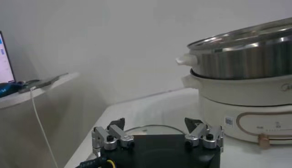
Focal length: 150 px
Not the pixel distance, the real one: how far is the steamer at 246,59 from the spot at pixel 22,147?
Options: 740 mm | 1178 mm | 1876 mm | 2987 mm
1178 mm
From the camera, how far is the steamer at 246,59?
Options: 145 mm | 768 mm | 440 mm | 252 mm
252 mm
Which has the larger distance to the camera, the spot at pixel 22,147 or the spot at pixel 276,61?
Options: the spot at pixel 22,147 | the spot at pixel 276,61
the spot at pixel 22,147
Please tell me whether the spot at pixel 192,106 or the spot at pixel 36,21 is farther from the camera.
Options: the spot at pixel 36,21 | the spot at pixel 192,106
the spot at pixel 36,21
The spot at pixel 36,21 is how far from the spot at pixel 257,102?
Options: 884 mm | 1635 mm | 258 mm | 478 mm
884 mm
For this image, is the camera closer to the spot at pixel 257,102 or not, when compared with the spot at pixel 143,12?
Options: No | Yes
Yes
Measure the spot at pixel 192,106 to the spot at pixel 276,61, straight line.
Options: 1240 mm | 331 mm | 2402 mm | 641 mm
331 mm
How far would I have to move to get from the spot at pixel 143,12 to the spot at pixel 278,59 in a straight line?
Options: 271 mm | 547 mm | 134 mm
547 mm
